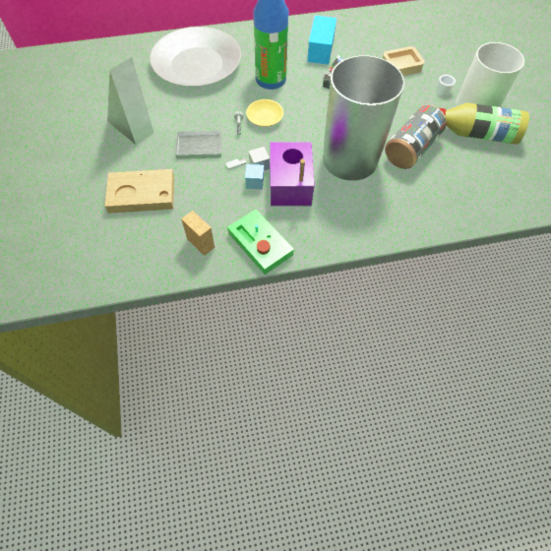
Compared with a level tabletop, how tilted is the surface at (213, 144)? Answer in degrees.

0

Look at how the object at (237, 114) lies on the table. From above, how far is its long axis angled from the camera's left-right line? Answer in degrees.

88

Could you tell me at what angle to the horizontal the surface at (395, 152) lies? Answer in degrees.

90

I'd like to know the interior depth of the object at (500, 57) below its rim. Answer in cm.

10.9

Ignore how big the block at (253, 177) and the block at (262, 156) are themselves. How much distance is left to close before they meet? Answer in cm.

0.6

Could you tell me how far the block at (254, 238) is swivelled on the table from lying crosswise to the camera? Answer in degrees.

52

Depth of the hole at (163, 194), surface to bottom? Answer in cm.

0.8

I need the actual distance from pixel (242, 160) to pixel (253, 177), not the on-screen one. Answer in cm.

7.2

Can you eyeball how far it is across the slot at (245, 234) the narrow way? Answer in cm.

1.3

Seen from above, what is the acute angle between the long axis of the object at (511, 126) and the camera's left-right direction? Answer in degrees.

12

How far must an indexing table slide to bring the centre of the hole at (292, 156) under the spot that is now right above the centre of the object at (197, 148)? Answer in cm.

19.6

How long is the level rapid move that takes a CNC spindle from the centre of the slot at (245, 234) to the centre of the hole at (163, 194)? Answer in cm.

17.1

